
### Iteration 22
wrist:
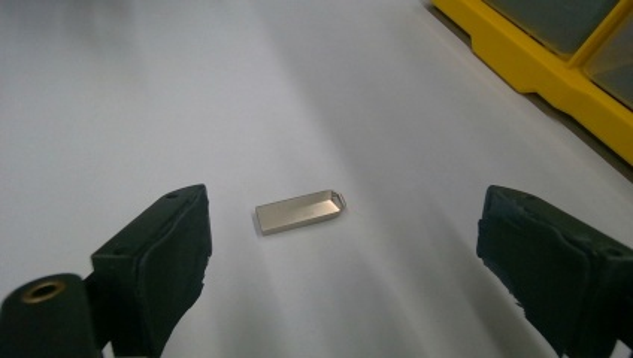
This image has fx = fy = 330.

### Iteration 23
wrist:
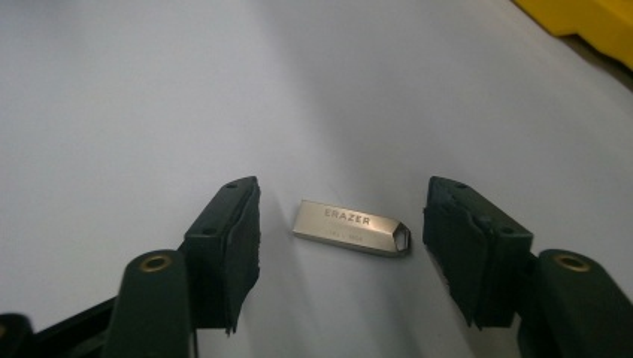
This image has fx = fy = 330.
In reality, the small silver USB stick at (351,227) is 13 millimetres wide.
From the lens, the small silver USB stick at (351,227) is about 110 millimetres away.
